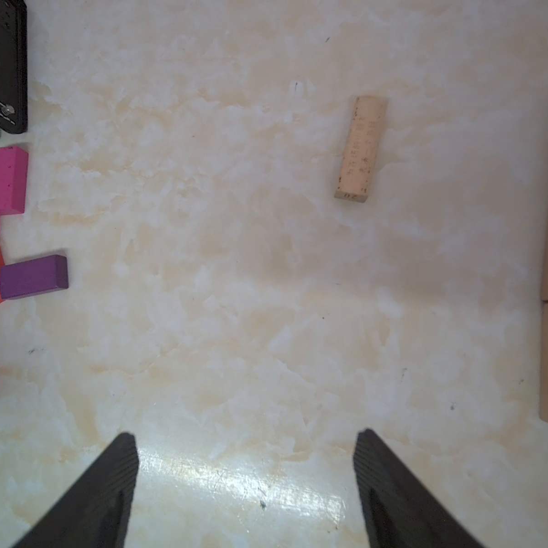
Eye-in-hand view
Say the purple block located at 35,276 is blown leftward. Does it drift toward the edge or the middle of the image?
A: the middle
B: the edge
B
Suppose the purple block located at 35,276 gets flicked horizontally so it crosses the whole picture before leaving. Does it go right or left?
A: left
B: right
B
